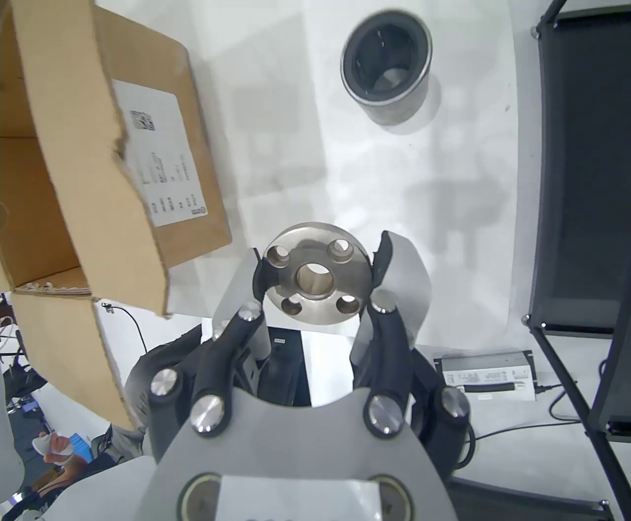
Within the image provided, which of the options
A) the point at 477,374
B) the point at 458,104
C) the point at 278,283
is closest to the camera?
the point at 278,283

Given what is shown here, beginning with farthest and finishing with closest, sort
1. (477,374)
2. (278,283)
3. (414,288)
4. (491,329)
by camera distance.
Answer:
(477,374), (491,329), (278,283), (414,288)

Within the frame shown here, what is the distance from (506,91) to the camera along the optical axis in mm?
158

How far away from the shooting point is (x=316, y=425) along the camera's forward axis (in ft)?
0.190

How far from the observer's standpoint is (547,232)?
606mm

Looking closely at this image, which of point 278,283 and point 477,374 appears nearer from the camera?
point 278,283

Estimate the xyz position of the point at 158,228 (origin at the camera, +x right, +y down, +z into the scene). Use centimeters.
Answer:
(-14.3, -2.1, 22.2)

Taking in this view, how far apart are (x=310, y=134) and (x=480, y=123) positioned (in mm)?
146

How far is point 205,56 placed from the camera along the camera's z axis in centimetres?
25.1

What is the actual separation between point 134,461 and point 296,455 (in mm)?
602

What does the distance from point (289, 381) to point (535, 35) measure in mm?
1213

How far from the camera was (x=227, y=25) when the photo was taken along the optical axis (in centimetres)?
23.1

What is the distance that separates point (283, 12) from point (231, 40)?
63 mm

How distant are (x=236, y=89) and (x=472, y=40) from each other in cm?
22.0

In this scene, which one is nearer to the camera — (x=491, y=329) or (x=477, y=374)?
(x=491, y=329)

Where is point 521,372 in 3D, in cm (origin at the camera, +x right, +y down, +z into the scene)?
(66.0, 37.4, 66.2)

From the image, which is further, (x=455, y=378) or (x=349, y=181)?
(x=455, y=378)

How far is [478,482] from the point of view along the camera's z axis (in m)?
0.859

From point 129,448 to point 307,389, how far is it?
0.744 metres

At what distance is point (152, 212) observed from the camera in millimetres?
216

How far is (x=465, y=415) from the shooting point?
62 mm

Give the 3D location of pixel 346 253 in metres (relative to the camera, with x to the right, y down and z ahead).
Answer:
(0.018, 0.002, 0.108)

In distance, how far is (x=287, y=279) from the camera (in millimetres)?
116
